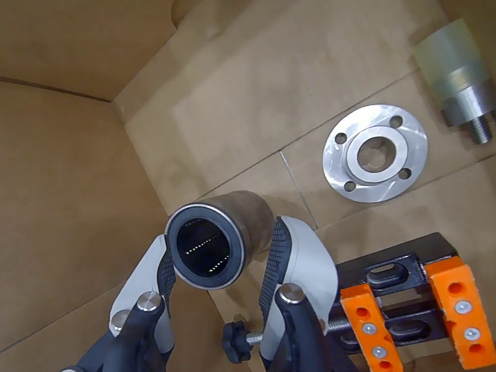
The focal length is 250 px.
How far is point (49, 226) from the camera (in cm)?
14.1
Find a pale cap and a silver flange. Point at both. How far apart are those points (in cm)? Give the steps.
Pale cap: at (458, 84), depth ≈ 11.6 cm
Silver flange: at (374, 153), depth ≈ 15.7 cm
Gap in the image plane ≈ 3.3 cm
Depth gap = 15.7 − 11.6 = 4.1 cm
Distance = √(gap in the image plane² + depth gap²) = √(3.3² + 4.1²) = 5.3 cm
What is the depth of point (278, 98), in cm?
16.7
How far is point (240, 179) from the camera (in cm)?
19.1
